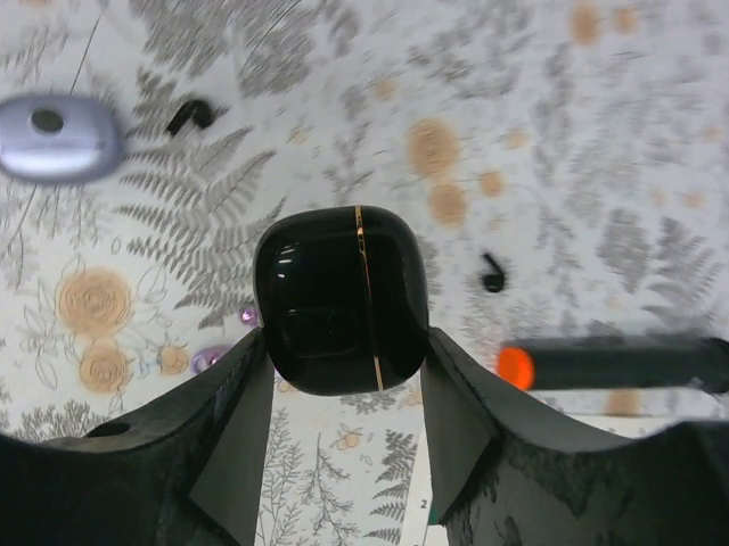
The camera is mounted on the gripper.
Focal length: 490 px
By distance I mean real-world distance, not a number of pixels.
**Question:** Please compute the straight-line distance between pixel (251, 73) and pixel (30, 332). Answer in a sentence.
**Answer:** The direct distance between pixel (251, 73) and pixel (30, 332) works out to 0.200 meters.

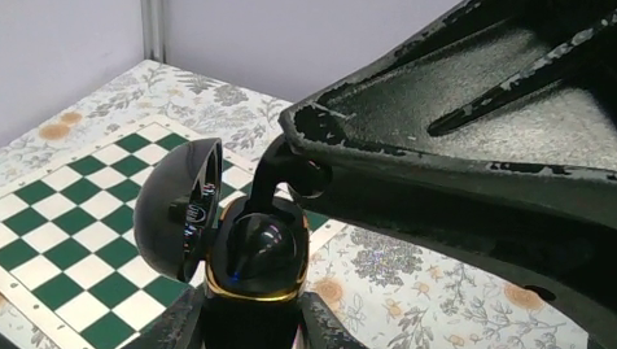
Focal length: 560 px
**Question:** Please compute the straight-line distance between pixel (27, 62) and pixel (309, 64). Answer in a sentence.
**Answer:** The direct distance between pixel (27, 62) and pixel (309, 64) works out to 0.392 meters.

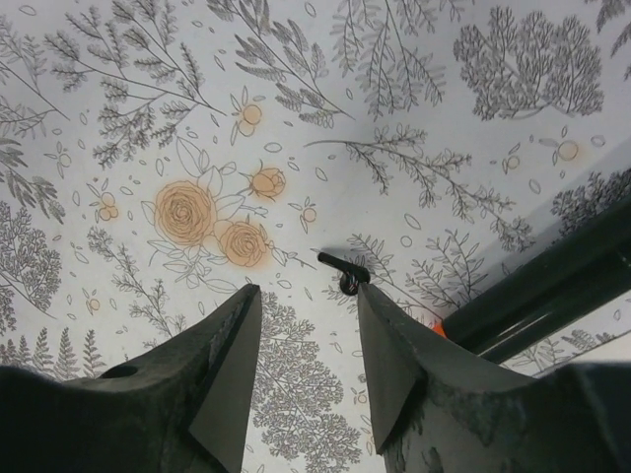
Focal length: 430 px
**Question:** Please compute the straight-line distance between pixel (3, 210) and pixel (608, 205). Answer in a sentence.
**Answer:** The direct distance between pixel (3, 210) and pixel (608, 205) works out to 0.360 meters.

